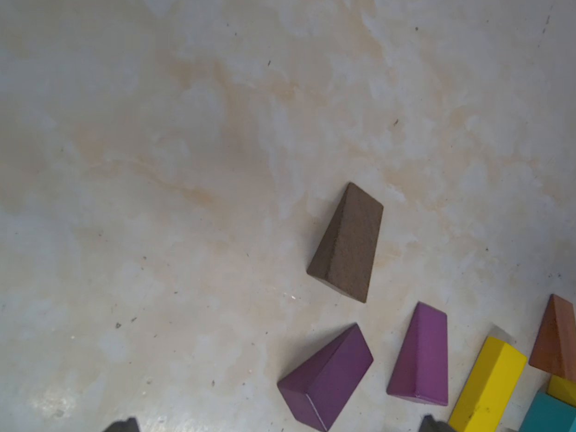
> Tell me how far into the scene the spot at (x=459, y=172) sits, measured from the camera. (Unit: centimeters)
22.9 cm.
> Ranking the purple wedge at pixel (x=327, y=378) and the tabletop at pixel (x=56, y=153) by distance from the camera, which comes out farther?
The purple wedge.
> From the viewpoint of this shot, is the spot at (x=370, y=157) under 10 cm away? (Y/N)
N.
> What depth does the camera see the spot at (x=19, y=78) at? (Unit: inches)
5.4 in.
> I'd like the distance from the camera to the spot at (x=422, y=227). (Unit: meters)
0.217 m.
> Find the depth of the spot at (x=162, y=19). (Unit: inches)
6.3 in.
